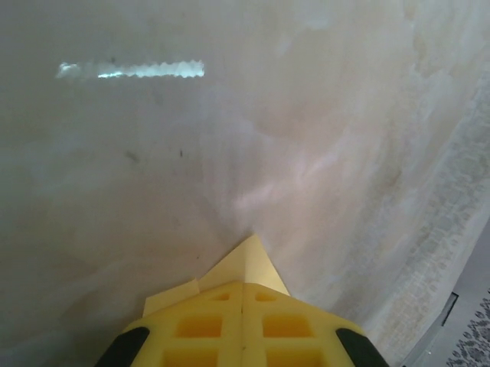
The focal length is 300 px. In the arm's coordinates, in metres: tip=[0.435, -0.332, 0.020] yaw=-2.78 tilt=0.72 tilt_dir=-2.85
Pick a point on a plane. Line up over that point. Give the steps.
Plane: at (251, 264)
Going straight down, the gripper lands at: (239, 293)
Gap right in the picture ≈ 0.004 m
Gap up in the picture ≈ 0.011 m
Picture right, in the arm's axes = (cos(yaw), sin(yaw)) = (cos(-2.78), sin(-2.78)) = (-0.935, -0.354)
Picture up, in the arm's axes = (-sin(yaw), cos(yaw)) = (0.354, -0.935)
Move = gap right * picture right + gap up * picture up = 0.004 * (-0.935, -0.354) + 0.011 * (0.354, -0.935) = (0.000, -0.012) m
Target = tip + move = (0.435, -0.332) + (0.000, -0.012) = (0.435, -0.344) m
Length of the move = sqrt(0.000^2 + (-0.012)^2) = 0.012 m
Already lined up (within 0.02 m)? 0.012 < 0.02, so yes
